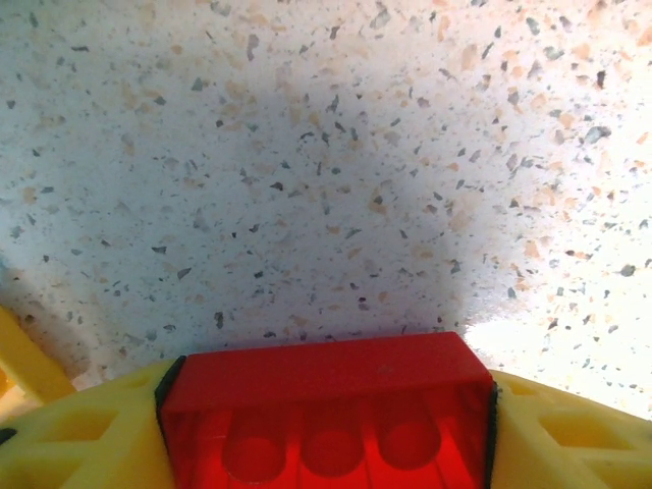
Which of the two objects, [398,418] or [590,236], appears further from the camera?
[590,236]

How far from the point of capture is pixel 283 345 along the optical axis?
100 millimetres

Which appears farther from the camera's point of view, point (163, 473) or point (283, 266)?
point (283, 266)

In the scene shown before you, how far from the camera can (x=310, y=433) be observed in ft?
0.243

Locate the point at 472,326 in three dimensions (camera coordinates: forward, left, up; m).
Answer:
(0.102, -0.038, -0.021)

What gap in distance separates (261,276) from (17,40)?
2.71 inches

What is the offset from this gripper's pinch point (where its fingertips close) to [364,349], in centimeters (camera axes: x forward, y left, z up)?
(-0.3, -0.7, 1.0)

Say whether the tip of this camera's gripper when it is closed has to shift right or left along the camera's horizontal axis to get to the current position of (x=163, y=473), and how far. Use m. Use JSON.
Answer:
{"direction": "left", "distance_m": 0.030}

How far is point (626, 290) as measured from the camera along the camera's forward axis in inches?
4.02

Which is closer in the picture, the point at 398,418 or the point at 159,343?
the point at 398,418

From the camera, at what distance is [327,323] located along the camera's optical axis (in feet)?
0.324

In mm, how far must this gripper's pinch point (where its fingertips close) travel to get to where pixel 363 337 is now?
15

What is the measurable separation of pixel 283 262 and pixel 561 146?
0.070m

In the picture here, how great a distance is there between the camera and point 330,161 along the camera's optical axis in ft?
0.291

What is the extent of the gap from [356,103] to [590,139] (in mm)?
56

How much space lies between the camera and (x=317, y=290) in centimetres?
9.6

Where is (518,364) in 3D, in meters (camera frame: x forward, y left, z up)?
(0.106, -0.051, -0.032)

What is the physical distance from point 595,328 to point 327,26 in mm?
101

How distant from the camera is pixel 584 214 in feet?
0.315

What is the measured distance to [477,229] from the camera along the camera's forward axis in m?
0.095

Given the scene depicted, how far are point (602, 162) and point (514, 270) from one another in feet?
0.106

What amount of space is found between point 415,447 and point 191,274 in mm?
61

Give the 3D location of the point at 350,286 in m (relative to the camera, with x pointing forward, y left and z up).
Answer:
(0.097, -0.006, -0.010)

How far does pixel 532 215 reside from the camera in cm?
9.5
